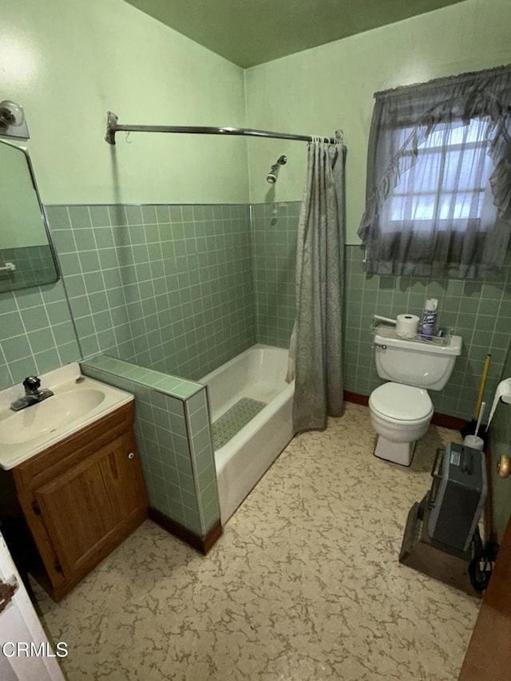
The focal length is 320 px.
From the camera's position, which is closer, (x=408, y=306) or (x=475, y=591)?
(x=475, y=591)

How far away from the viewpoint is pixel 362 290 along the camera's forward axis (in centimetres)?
232

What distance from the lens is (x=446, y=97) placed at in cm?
171

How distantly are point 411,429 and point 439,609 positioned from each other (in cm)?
79

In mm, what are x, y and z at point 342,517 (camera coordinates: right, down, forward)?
(466, 944, 1702)

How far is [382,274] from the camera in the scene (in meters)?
2.21

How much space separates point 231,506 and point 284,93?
2.62 meters

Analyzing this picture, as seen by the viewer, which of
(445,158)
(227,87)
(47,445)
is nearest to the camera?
(47,445)

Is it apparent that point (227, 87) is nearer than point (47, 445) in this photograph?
No

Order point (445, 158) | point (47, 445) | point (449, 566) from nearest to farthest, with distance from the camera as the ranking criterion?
point (47, 445)
point (449, 566)
point (445, 158)

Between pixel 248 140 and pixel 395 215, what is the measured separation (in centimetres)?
123

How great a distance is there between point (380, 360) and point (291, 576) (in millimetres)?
1345

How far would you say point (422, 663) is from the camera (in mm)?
1141

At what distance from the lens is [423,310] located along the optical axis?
7.06 feet

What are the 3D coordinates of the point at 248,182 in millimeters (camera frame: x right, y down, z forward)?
(-53, -1232, 2490)

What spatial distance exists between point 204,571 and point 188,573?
69mm

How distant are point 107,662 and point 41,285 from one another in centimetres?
150

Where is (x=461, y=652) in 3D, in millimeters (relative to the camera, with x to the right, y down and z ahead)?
(747, 1135, 1162)

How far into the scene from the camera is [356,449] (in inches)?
85.7

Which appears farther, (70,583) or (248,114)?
(248,114)

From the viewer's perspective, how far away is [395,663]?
114cm

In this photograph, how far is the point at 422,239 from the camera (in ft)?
6.57

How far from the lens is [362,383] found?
257 cm
